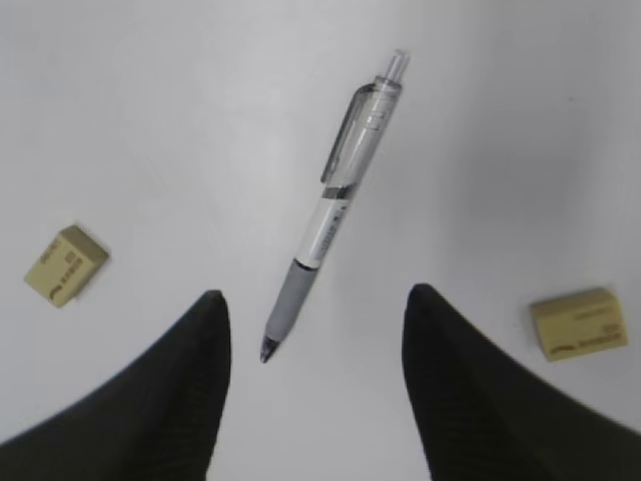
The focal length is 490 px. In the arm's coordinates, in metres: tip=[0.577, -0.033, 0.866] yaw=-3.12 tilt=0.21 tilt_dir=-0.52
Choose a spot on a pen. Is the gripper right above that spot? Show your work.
Pen: pixel (373, 104)
Spot straight below the gripper: (351, 214)
Offset right in the picture ≈ 0.007 m
Offset up in the picture ≈ 0.045 m
Picture right, in the arm's axes = (cos(yaw), sin(yaw)) = (cos(-3.12), sin(-3.12)) = (-1.000, -0.022)
Picture up, in the arm's axes = (-sin(yaw), cos(yaw)) = (0.022, -1.000)
Move = offset right × picture right + offset up × picture up = 0.007 × (-1.000, -0.022) + 0.045 × (0.022, -1.000) = (-0.006, -0.045) m
New position = tip + move = (0.577, -0.033) + (-0.006, -0.045) = (0.571, -0.078) m
Distance to move = √((-0.006)² + (-0.045)²) = 0.045 m
Lined up (within 0.02 m)? 0.045 ≥ 0.02, so no
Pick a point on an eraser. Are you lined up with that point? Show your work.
Eraser: pixel (74, 256)
Spot straight below the gripper: (351, 214)
Offset right in the picture ≈ -0.120 m
Offset up in the picture ≈ -0.021 m
Picture right, in the arm's axes = (cos(yaw), sin(yaw)) = (cos(-3.12), sin(-3.12)) = (-1.000, -0.022)
Picture up, in the arm's axes = (-sin(yaw), cos(yaw)) = (0.022, -1.000)
Move = offset right × picture right + offset up × picture up = -0.120 × (-1.000, -0.022) + (-0.021) × (0.022, -1.000) = (0.120, 0.024) m
New position = tip + move = (0.577, -0.033) + (0.120, 0.024) = (0.697, -0.009) m
Distance to move = √(0.120² + 0.024²) = 0.122 m
Lined up (within 0.02 m)? 0.122 ≥ 0.02, so no
